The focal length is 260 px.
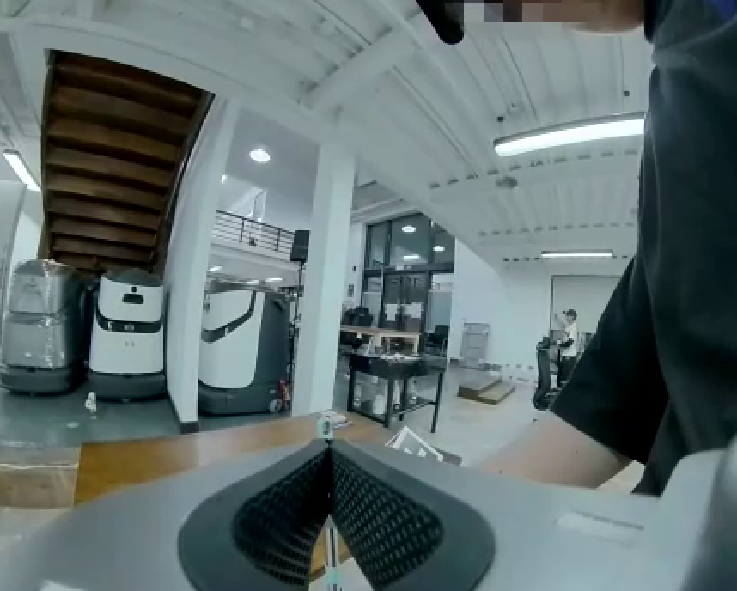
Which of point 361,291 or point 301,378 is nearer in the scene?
point 301,378

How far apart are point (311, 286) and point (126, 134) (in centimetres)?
203.5

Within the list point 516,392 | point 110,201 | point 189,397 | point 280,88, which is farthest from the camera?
point 516,392

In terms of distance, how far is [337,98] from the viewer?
1643 millimetres

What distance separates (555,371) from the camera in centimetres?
493.8

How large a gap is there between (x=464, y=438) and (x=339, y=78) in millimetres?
3453

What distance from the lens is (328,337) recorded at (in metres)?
1.869

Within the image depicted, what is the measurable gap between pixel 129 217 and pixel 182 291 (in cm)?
140.8

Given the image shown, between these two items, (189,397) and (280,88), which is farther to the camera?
(280,88)

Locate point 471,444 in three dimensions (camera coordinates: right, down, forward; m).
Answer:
(1.125, 1.527, 2.448)

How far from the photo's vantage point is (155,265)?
2414 mm

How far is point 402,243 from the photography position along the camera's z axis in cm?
551.9

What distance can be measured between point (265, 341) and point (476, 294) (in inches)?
191.18

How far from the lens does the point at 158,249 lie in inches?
92.17

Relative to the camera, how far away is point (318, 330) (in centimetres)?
180.2

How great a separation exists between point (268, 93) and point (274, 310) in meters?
1.619

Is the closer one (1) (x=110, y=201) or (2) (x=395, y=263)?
(1) (x=110, y=201)

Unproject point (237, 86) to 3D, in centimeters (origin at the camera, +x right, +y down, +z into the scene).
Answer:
(-81.8, -144.5, 137.3)

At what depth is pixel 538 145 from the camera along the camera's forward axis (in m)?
1.668

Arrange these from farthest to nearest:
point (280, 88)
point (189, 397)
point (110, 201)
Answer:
point (110, 201) > point (280, 88) > point (189, 397)

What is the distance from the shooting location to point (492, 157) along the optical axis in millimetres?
2401

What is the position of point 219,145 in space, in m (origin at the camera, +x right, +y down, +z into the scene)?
(-0.980, -1.060, 1.478)

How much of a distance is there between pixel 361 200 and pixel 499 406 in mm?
4581
